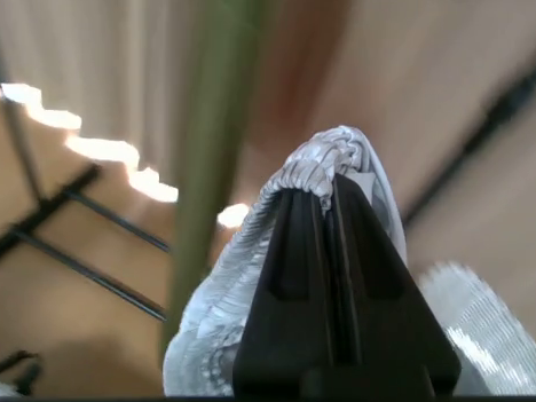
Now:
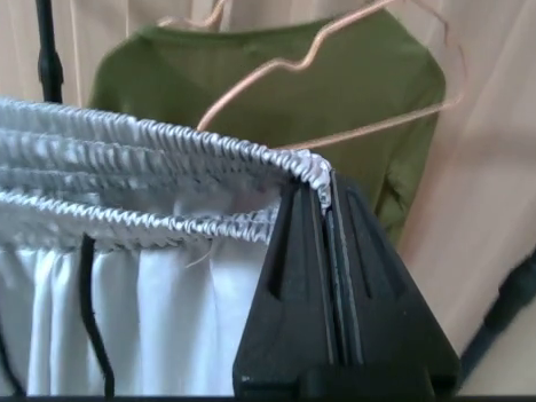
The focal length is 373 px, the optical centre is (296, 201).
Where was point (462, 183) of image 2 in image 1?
[461, 12]
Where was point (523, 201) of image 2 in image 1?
[523, 38]
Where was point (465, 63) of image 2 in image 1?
out of view
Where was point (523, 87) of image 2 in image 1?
out of view
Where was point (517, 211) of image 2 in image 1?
[513, 50]
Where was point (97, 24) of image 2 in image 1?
out of view
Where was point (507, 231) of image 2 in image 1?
[497, 75]
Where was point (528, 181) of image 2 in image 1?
[535, 13]
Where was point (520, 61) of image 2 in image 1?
out of view
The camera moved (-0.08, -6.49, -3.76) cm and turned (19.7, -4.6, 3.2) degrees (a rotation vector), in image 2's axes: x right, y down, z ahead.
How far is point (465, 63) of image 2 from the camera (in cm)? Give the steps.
In image 1: out of view, so can't triangulate
Estimated depth ≈ 51.3 cm
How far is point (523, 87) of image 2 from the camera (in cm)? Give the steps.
In image 1: out of view, so can't triangulate
Estimated depth ≈ 50.9 cm
